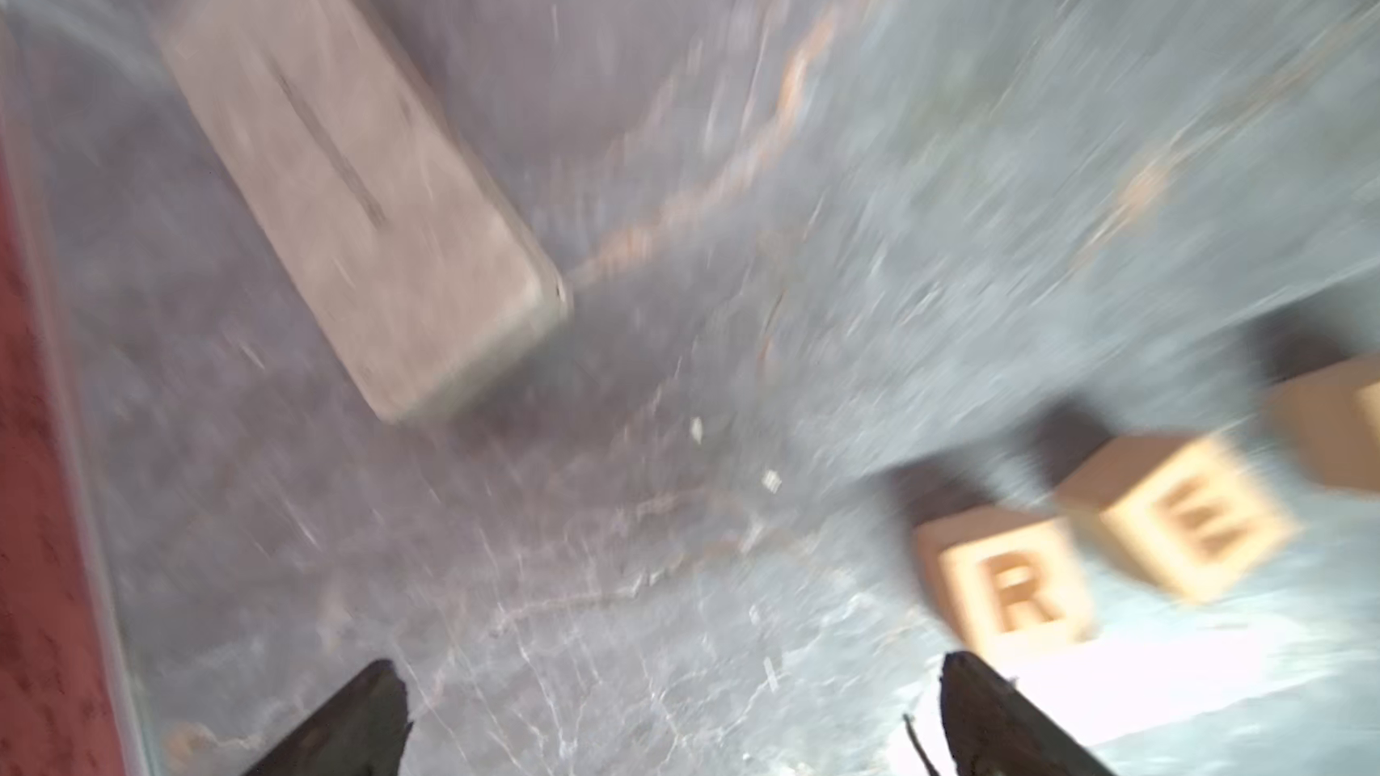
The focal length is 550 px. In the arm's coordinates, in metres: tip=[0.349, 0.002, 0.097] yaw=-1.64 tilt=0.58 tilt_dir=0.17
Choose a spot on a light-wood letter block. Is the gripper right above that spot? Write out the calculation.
Light-wood letter block: pixel (1182, 518)
Spot straight below the gripper: (714, 564)
Offset right in the image ≈ 0.121 m
Offset up in the image ≈ 0.019 m
Image right, in the arm's axes = (cos(yaw), sin(yaw)) = (cos(-1.64), sin(-1.64)) = (-0.069, -0.998)
Image up, in the arm's axes = (-sin(yaw), cos(yaw)) = (0.998, -0.069)
Move = offset right × image right + offset up × image up = 0.121 × (-0.069, -0.998) + 0.019 × (0.998, -0.069) = (0.011, -0.122) m
Target = tip + move = (0.349, 0.002) + (0.011, -0.122) = (0.360, -0.120) m
Distance to move = √(0.011² + (-0.122)²) = 0.122 m
Lined up (within 0.02 m)? 0.122 ≥ 0.02, so no
